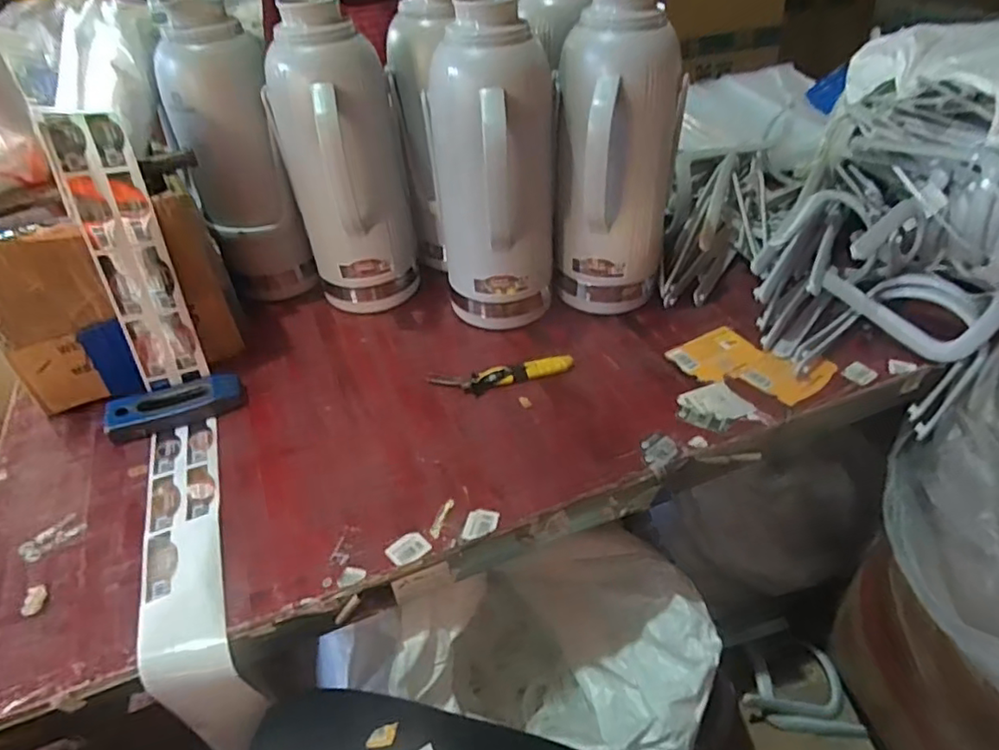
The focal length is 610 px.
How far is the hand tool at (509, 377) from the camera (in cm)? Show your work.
Edges: (433, 385), (574, 361)
Real span across the view ≈ 16.3 cm
Span in pixels = sqrt((574 - 433)^2 + (385 - 361)^2) = 143 px
Depth = focal length * real span / span in pixels = 610 * 16.3 / 143 = 69.5 cm
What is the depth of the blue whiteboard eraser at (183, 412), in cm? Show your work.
Edges: (103, 425), (244, 387)
Real span across the view ≈ 16.3 cm
Span in pixels = sqrt((244 - 103)^2 + (425 - 387)^2) = 146 px
Depth = focal length * real span / span in pixels = 610 * 16.3 / 146 = 68.1 cm
